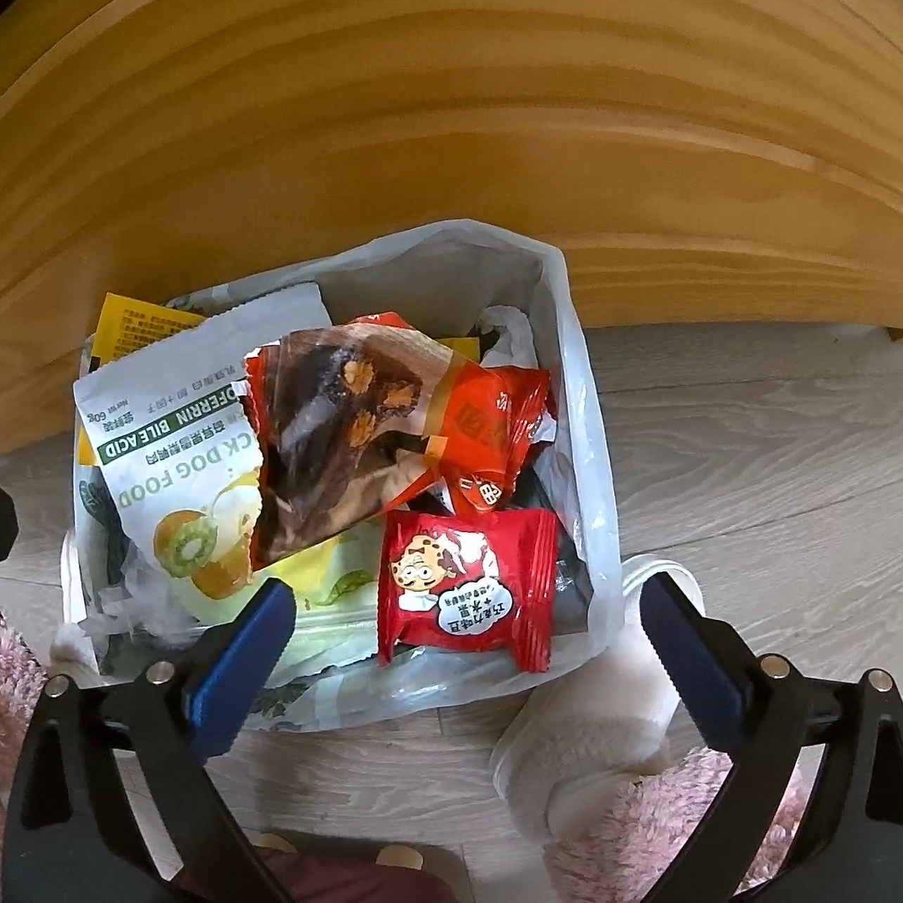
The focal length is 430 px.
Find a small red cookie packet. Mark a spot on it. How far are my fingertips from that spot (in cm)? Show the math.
Where the fingertips would meet: at (472, 575), depth ≈ 12.9 cm
Small red cookie packet: at (469, 585), depth ≈ 16.1 cm
Ahead = object depth − fingertip depth = 16.1 − 12.9 = 3.2 cm
Right of the fingertips ≈ -0.1 cm
Down from the fingertips ≈ 1.3 cm
Distance = √(ahead² + right² + down²) = √(3.2² + (-0.1)² + 1.3²) = 3.5 cm
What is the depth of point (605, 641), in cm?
14.6
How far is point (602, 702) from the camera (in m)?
0.24
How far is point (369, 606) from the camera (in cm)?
18.6
